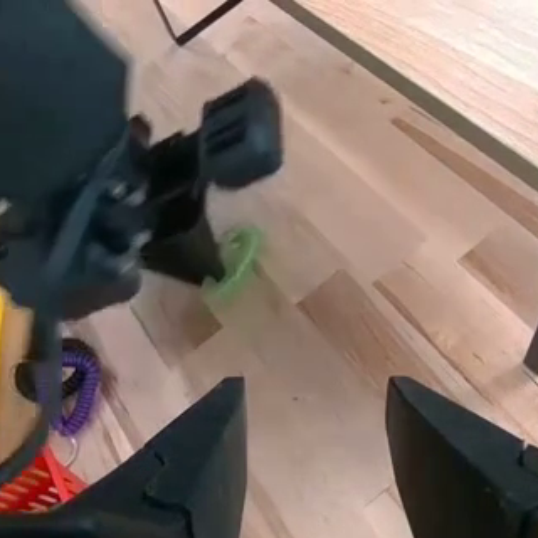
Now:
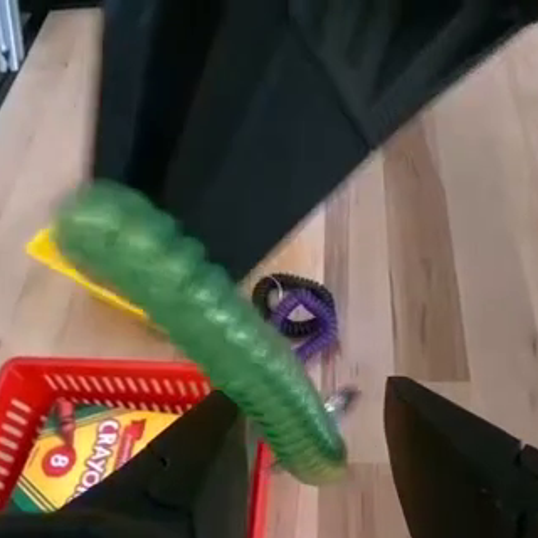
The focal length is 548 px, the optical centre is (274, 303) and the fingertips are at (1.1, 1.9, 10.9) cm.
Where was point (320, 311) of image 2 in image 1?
[79, 363]
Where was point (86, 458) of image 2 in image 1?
out of view
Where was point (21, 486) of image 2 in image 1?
out of view
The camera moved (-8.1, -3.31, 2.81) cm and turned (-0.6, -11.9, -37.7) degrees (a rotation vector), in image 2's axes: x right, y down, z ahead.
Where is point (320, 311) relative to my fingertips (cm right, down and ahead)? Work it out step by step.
Match in image 1: (79, 363)
Lens distortion: small
Without the rotation = (79, 363) rotated by (0.6, 11.9, 37.7) degrees = (198, 265)
Shift in x = 198 − 320 = -122 px
Pixels from centre = 198 − 274 = -76 px
Depth = (focal length × move right − pixels from centre × move ahead) ÷ shift = (548 × (-8.1) − (-76) × 2.81) ÷ (-122) = (-4438.8 − (-213.56)) ÷ (-122) = -4225.24 ÷ (-122) = 34.6 cm
Right of the camera = (x − centre x) × depth ÷ focal length = (320 − 274) × 34.6 ÷ 548 = 2.9 cm
Down from the camera = (y − centre y) × depth ÷ focal length = (311 − 303) × 34.6 ÷ 548 = 0.5 cm
Offset = (right, down, depth) − fingertips = (2.9, 0.5, 34.6) − (1.1, 1.9, 10.9) = (1.8, -1.4, 23.7) cm
Between the fingers? no
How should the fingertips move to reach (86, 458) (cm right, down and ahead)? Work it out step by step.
Match in image 1: out of view, so can't triangulate
Depth by eye ≈ 28.1 cm
Right of the camera = (x − centre x) × depth ÷ focal length = (86 − 274) × 28.1 ÷ 548 = -9.6 cm
Down from the camera = (y − centre y) × depth ÷ focal length = (458 − 303) × 28.1 ÷ 548 = 7.9 cm
Offset = (right, down, depth) − fingertips = (-9.6, 7.9, 28.1) − (1.1, 1.9, 10.9) = (-10.7, 6.0, 17.2) cm
Between the fingers? no
